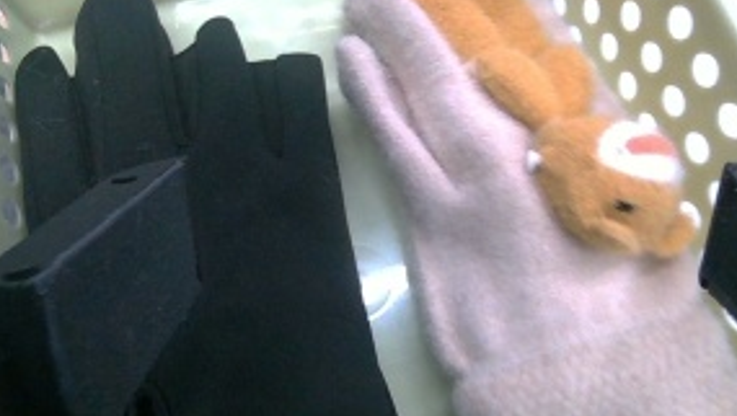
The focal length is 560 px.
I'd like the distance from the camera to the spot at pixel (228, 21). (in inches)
7.4 inches.
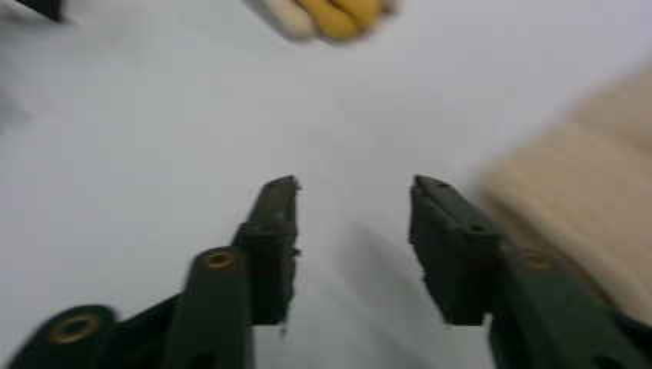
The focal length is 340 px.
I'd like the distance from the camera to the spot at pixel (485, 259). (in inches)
2.7 inches.
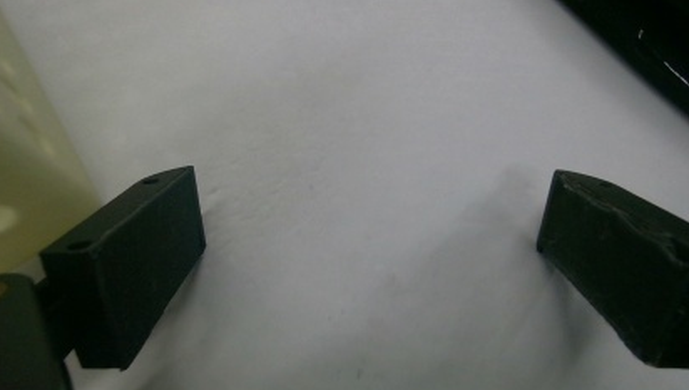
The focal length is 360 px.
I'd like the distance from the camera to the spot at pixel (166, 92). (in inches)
4.6 inches.
